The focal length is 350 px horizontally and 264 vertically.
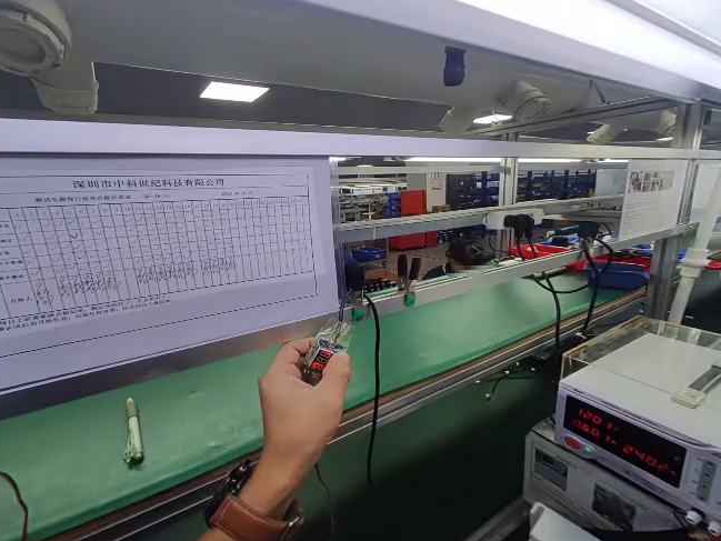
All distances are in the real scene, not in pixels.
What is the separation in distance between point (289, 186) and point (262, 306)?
0.146m

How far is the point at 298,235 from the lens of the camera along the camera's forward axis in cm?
32.1

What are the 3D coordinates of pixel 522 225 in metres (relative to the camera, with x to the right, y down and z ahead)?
(0.353, -0.132, 0.785)

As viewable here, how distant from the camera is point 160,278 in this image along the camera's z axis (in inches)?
10.55

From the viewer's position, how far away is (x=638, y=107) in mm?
930

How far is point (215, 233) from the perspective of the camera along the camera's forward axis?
27.9cm

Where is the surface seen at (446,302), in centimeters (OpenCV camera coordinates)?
(22.6, 11.1, 96.4)

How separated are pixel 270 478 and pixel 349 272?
224mm

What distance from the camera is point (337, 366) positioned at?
315 mm

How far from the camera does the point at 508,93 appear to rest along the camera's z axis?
77.7 centimetres

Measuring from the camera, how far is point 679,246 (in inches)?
40.06

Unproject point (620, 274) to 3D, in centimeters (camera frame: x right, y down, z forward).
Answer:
(66.7, 1.1, 96.2)

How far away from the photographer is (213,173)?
0.851 ft

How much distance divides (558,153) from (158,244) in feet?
2.883

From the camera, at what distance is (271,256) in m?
0.312
